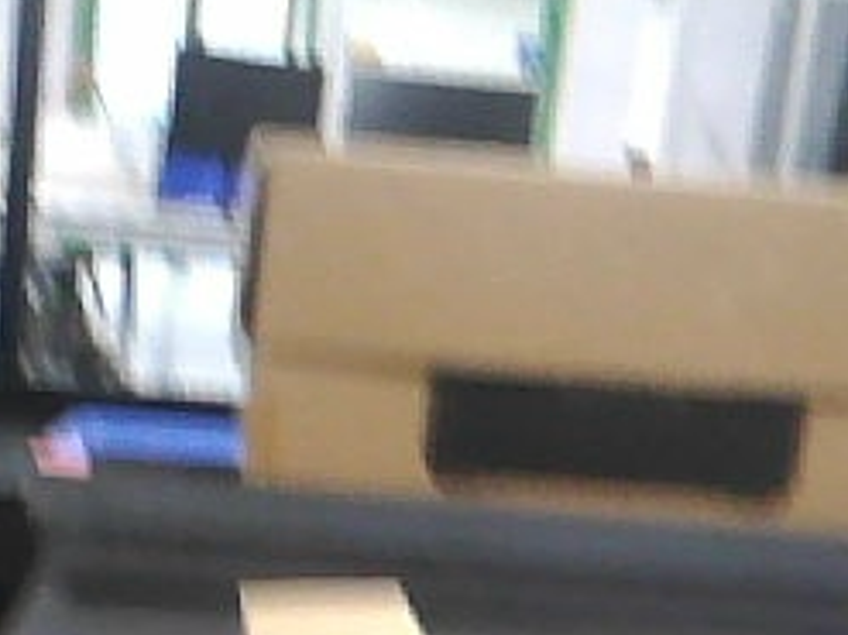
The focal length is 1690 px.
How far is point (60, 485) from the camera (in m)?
1.060
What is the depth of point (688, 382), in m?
1.088
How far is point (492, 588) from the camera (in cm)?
109.2
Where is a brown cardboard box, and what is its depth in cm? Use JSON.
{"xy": [406, 272], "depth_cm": 106.1}
